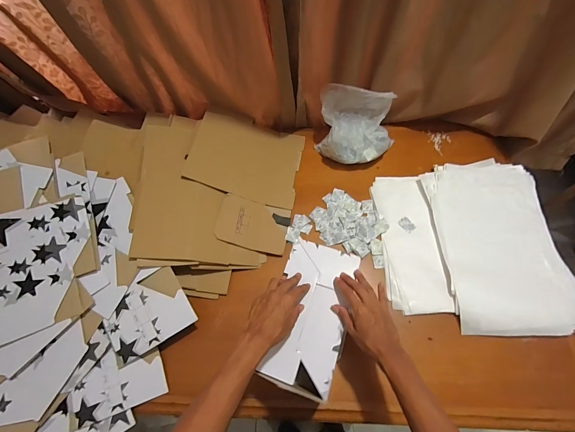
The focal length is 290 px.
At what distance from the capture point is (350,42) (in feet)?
2.272

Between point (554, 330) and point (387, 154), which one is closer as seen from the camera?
point (554, 330)

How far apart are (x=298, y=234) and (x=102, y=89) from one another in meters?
0.815

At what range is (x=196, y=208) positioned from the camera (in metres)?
0.745

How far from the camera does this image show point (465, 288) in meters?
0.680

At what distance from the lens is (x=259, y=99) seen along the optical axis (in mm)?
852

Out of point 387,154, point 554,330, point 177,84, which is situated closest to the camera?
point 554,330

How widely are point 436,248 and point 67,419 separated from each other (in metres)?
0.920

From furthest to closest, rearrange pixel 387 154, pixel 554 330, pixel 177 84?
pixel 387 154 → pixel 177 84 → pixel 554 330

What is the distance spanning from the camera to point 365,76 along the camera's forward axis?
788 millimetres

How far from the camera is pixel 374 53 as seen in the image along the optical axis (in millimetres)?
729

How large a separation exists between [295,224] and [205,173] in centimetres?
27.8

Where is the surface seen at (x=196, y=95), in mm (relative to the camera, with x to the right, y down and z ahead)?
(-264, -349, 844)

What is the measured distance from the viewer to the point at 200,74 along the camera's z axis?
0.766 m

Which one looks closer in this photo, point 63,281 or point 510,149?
point 63,281

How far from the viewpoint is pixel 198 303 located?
0.711m

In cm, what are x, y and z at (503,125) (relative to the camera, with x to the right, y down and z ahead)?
(58.3, -24.4, 82.4)

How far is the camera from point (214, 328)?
707 millimetres

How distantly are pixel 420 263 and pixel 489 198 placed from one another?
24.9 cm

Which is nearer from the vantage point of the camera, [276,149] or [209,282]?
[209,282]

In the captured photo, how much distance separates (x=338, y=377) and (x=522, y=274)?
47.9cm

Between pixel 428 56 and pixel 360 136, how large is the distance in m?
0.236

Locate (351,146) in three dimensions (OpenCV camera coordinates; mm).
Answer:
(179, -197, 842)
